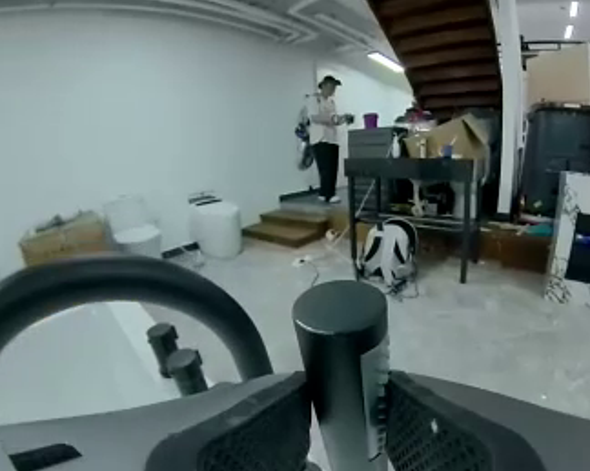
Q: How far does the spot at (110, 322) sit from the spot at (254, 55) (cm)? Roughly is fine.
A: 364 centimetres
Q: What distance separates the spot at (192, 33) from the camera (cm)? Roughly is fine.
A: 265 centimetres
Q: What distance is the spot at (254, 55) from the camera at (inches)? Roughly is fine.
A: 128 inches
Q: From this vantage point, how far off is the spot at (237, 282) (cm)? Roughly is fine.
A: 219 centimetres
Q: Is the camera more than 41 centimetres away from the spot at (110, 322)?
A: Yes
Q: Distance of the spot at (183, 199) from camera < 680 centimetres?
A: Yes
